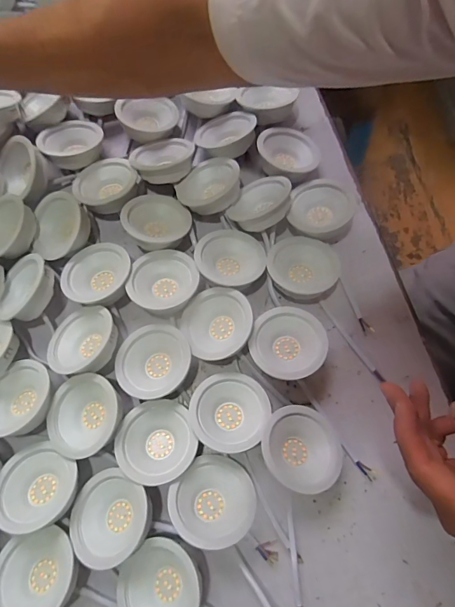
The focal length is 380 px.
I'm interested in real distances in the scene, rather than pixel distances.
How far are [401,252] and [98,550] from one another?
117.8 cm

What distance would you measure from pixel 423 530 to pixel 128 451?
26.8 centimetres

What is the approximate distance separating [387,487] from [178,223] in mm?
329

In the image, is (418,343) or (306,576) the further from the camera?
(418,343)

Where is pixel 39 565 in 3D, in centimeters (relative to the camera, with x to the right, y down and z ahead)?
(-16.1, 22.4, 32.7)

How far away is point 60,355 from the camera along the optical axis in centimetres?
36.7

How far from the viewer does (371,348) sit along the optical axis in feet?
1.247

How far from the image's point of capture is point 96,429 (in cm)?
35.2

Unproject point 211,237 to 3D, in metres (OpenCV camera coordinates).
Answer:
(-0.016, -0.069, 0.397)

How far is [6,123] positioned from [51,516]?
40.6 cm

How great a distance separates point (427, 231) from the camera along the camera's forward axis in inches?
48.61

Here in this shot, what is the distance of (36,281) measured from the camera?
37.2 cm

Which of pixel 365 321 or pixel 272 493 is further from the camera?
pixel 365 321

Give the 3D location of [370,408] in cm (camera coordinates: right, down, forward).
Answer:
(13.7, 10.1, 36.6)

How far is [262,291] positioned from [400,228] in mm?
1018

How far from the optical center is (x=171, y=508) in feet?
1.039

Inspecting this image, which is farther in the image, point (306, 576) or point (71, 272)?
point (71, 272)

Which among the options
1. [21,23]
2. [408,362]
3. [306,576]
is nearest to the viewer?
[21,23]

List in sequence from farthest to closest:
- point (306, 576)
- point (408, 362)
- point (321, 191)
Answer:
point (321, 191) > point (408, 362) > point (306, 576)

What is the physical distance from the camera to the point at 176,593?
313 mm

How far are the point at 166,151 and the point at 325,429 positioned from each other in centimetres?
34.1

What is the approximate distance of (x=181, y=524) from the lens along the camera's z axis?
0.305m

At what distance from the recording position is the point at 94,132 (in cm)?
44.6
